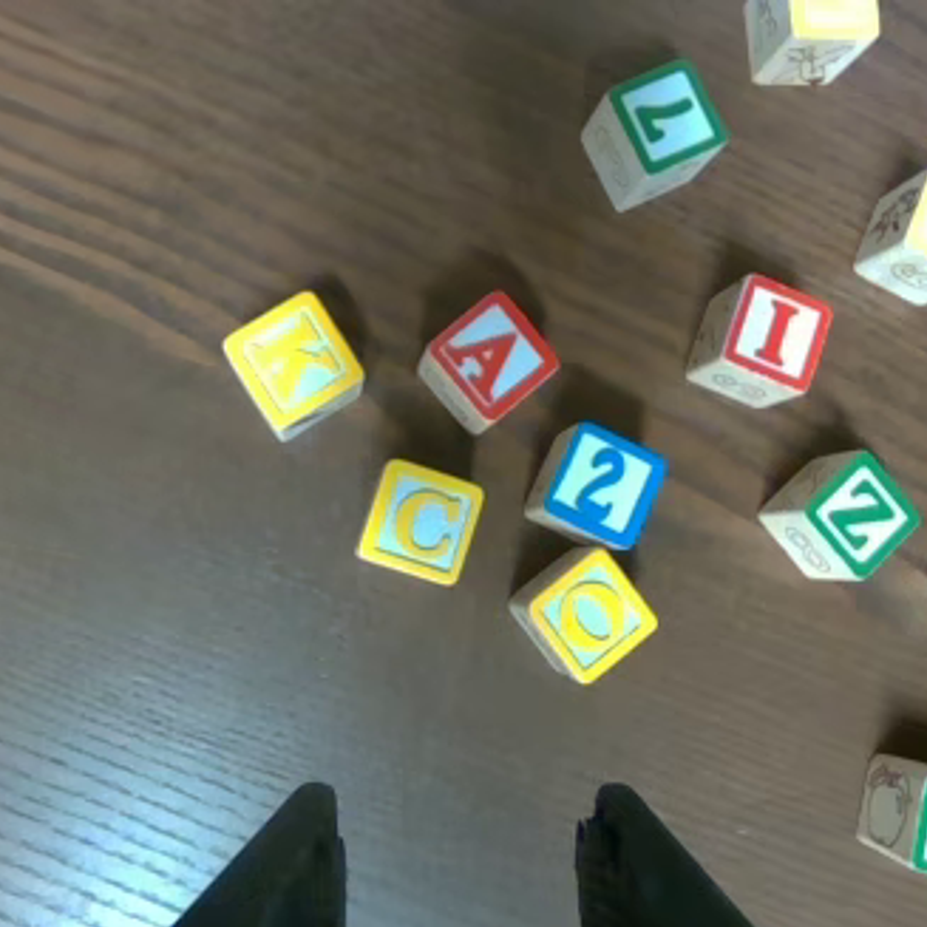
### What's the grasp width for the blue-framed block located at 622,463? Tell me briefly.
Just about 3.0 centimetres.

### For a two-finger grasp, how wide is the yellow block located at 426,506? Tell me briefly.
Maybe 2.9 centimetres.

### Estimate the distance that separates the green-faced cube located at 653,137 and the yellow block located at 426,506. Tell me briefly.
Around 13.2 centimetres, point to point.

